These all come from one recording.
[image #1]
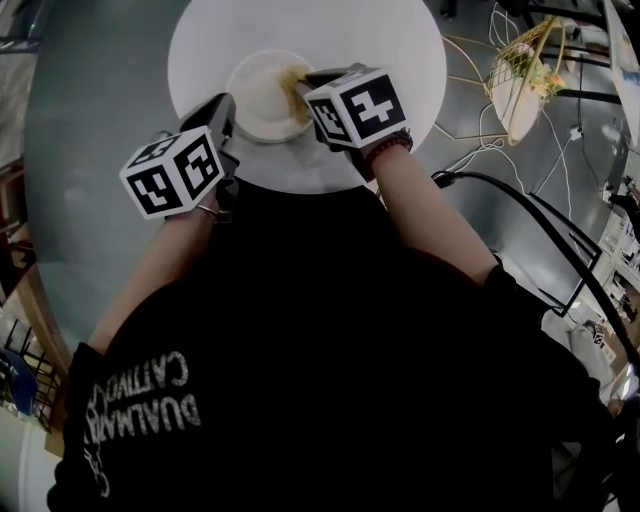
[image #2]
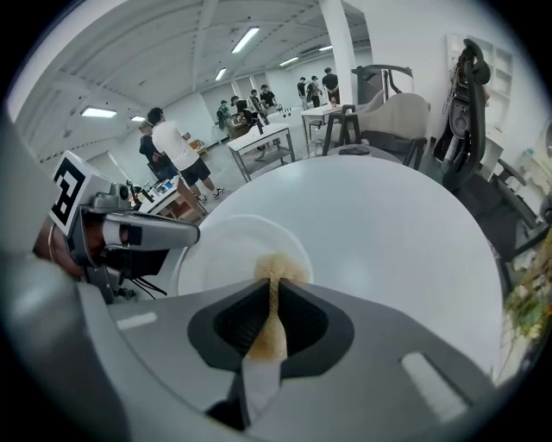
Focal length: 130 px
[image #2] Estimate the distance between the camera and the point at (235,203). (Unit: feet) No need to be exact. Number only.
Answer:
1
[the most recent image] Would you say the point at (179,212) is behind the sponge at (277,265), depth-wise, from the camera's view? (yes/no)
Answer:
yes
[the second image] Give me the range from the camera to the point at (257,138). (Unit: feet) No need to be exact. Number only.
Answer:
4
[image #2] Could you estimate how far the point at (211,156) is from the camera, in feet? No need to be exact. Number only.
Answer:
14
